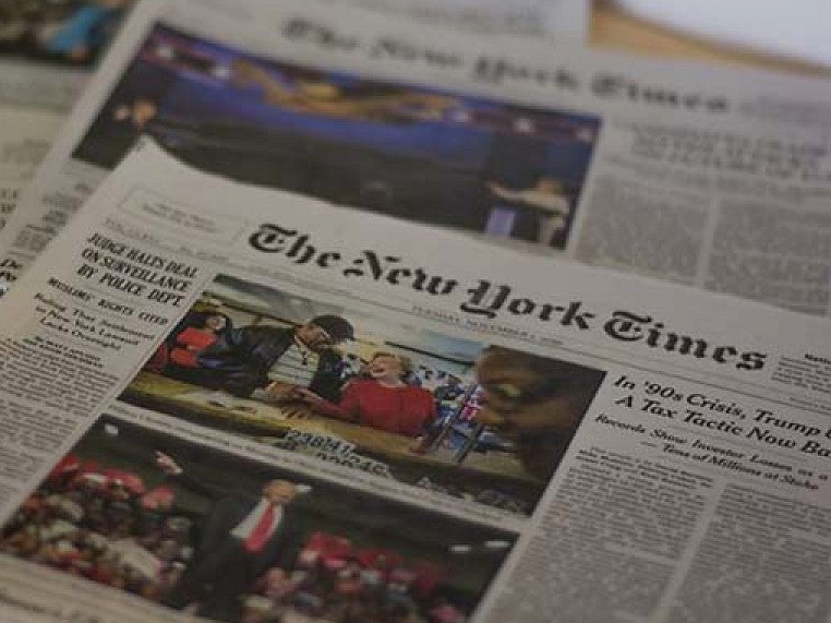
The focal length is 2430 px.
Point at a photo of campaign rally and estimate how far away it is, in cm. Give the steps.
Position in the image: (352, 136)
Edge pixels: (112, 94), (583, 180)
Apparent size = sqrt((583 - 112)^2 + (180 - 94)^2) = 479 px
Physical size: about 19.0 cm
Distance = focal length * physical size / apparent size = 2430 * 19.0 / 479 = 96.4 cm
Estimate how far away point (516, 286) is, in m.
0.88
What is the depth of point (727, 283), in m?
0.91
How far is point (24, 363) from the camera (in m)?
0.83
